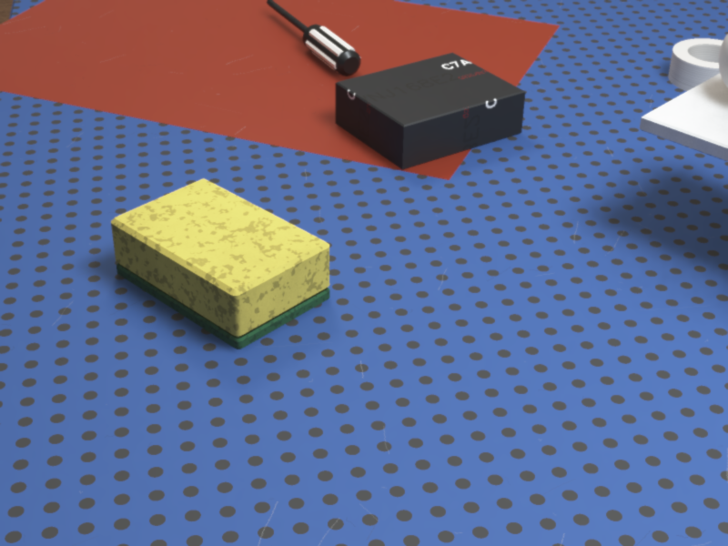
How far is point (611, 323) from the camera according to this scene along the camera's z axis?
0.52 m

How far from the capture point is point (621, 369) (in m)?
0.49

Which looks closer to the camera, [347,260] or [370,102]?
[347,260]

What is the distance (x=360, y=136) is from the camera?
669 mm

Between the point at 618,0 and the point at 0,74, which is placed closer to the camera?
the point at 0,74

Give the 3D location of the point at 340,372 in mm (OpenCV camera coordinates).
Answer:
(-10, 43, 488)

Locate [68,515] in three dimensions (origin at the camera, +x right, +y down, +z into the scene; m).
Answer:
(-0.107, 0.088, 0.416)

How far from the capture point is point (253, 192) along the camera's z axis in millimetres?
619

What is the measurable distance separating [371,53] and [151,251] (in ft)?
1.04

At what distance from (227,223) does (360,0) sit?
39.2 centimetres

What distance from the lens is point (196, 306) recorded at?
50.9 cm

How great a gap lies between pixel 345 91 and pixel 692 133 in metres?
0.22

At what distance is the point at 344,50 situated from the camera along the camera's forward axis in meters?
0.74

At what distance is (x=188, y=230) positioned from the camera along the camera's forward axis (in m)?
0.52

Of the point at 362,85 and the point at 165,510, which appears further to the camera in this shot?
the point at 362,85

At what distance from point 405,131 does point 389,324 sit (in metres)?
0.15

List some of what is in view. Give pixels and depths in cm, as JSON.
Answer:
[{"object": "box", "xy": [429, 109], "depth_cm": 64.4}, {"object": "screwdriver", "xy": [325, 45], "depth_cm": 75.4}]

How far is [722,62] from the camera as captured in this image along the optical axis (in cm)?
54.7
